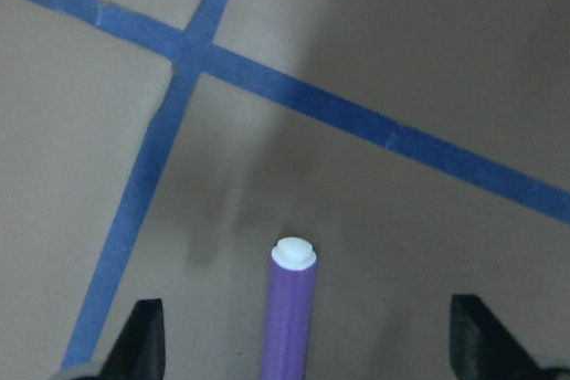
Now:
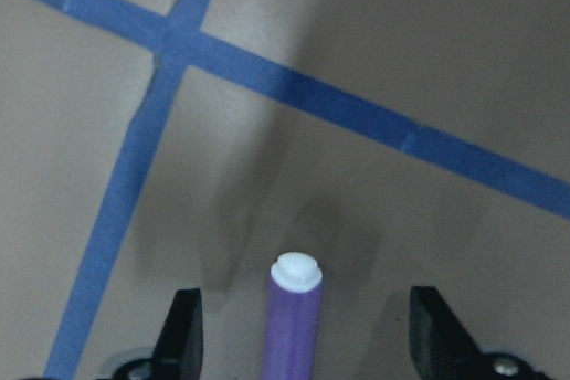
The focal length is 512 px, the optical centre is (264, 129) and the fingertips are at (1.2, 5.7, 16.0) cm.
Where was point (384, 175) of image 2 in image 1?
[371, 169]
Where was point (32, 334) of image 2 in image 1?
[58, 311]
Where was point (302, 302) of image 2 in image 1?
[299, 280]
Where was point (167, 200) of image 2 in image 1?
[181, 190]
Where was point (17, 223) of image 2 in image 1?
[48, 210]
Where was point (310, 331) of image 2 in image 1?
[307, 307]
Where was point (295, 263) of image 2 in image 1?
[293, 246]
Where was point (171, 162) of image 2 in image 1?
[185, 157]
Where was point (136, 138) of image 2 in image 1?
[155, 135]
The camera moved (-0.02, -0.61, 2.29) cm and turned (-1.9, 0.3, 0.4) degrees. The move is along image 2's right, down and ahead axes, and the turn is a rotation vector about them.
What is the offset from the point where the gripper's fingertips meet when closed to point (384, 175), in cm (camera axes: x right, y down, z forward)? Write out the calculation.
Same point in image 1: (371, 169)
Lens distortion: small
Without the rotation = (371, 169) rotated by (1.9, -0.3, -0.4) degrees = (368, 151)
Disparity in y = 151 - 175 = -24 px
Pixels from centre = 151 - 129 = 22 px
Depth = (focal length * move down - pixels from centre * move ahead) / disparity = (512 * (-0.61) - 22 * 2.29) / (-24) = (-312.32 - 50.38) / (-24) = -362.7 / (-24) = 15.1 cm
Right of the camera = (x - centre x) * depth / focal length = (384 - 264) * 15.1 / 512 = 3.5 cm
Down from the camera = (y - centre y) * depth / focal length = (175 - 129) * 15.1 / 512 = 1.4 cm
Offset = (right, down, depth) - fingertips = (3.5, 1.4, 15.1) - (1.2, 5.7, 16.0) = (2.3, -4.3, -0.9) cm
If I closed now, would that point be between the fingertips? no
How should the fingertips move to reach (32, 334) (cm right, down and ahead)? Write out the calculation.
Same point in image 1: (58, 311)
Lens distortion: small
Without the rotation = (58, 311) rotated by (1.9, -0.3, -0.4) degrees = (58, 294)
Disparity in y = 294 - 334 = -40 px
Pixels from centre = 294 - 129 = 165 px
Depth = (focal length * move down - pixels from centre * move ahead) / disparity = (512 * (-0.61) - 165 * 2.29) / (-40) = (-312.32 - 377.85) / (-40) = -690.17 / (-40) = 17.3 cm
Right of the camera = (x - centre x) * depth / focal length = (32 - 264) * 17.3 / 512 = -7.8 cm
Down from the camera = (y - centre y) * depth / focal length = (334 - 129) * 17.3 / 512 = 6.9 cm
Offset = (right, down, depth) - fingertips = (-7.8, 6.9, 17.3) - (1.2, 5.7, 16.0) = (-9.0, 1.2, 1.3) cm
If I closed now, would that point be between the fingertips? no
